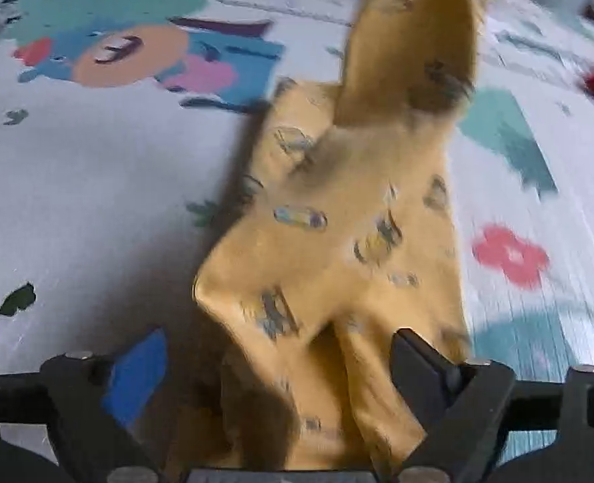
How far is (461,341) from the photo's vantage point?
226 millimetres

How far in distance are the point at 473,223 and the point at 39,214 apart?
0.914 ft

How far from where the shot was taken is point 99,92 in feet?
1.250

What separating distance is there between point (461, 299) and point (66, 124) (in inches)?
11.81

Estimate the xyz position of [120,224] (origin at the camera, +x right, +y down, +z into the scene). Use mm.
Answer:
(-101, -9, 272)

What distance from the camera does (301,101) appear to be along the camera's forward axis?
0.368 metres

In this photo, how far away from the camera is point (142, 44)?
469 millimetres

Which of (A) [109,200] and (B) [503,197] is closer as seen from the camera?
(A) [109,200]

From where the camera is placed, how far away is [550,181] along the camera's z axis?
1.272 ft

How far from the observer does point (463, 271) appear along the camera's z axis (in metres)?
0.287

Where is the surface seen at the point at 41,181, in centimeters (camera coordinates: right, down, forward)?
(-16.5, -3.8, 28.9)

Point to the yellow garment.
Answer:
[351, 227]

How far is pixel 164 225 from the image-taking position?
277mm

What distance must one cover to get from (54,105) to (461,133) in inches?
13.74

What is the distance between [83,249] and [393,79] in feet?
0.599

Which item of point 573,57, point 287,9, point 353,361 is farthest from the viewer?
point 573,57

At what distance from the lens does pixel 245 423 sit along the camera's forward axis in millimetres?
157

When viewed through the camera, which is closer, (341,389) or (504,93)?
(341,389)
